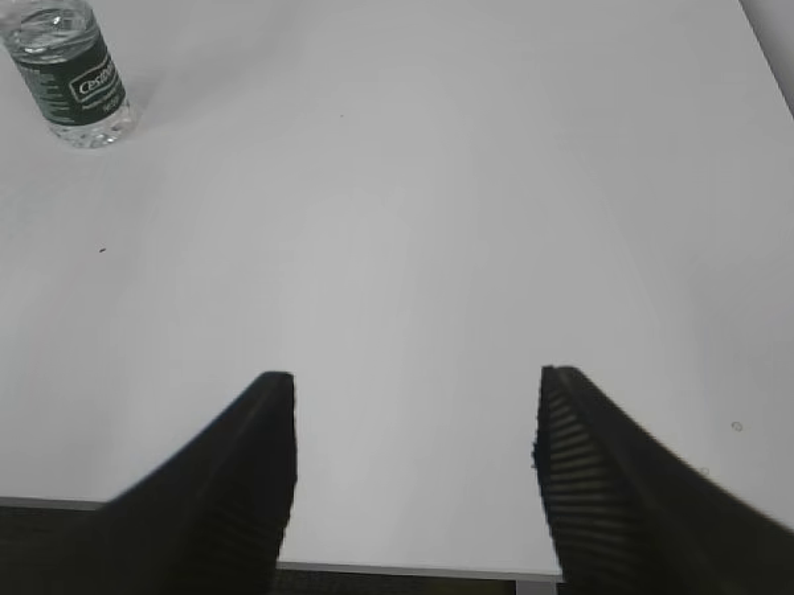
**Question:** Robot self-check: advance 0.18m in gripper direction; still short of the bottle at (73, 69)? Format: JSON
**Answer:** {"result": true}

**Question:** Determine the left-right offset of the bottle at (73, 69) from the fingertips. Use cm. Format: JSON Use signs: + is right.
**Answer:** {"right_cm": -22.7}

